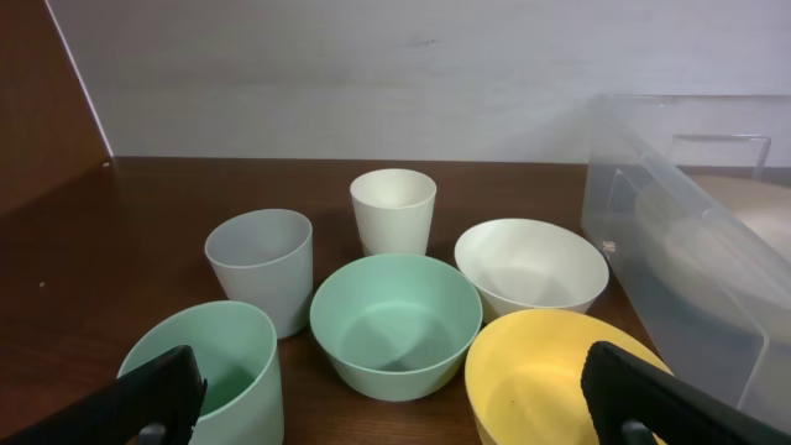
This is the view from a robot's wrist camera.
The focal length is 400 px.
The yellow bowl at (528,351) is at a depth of 0.28m.
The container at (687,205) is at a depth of 0.23m.
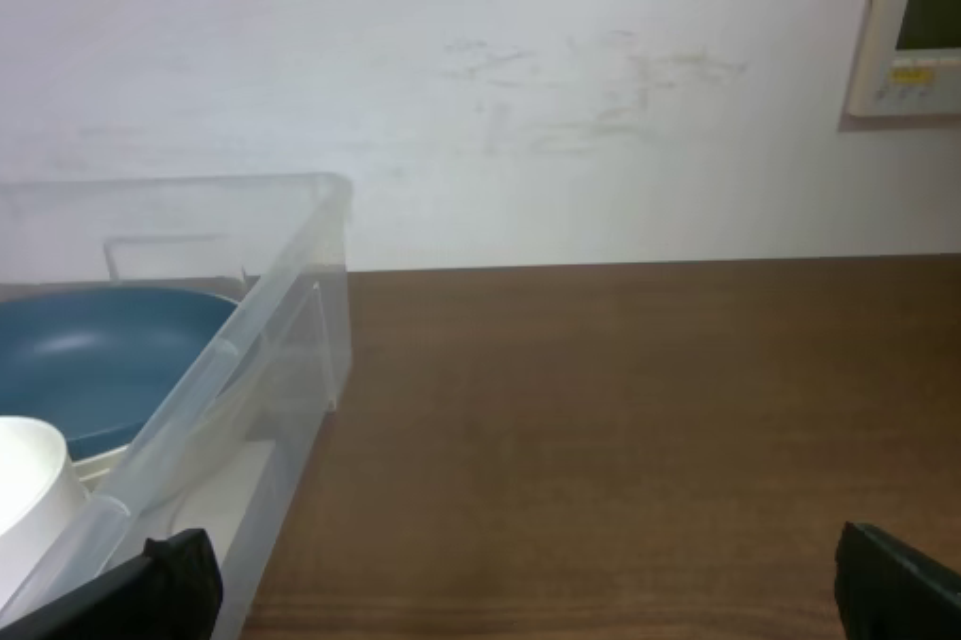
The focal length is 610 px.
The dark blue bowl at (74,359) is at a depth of 0.41m.
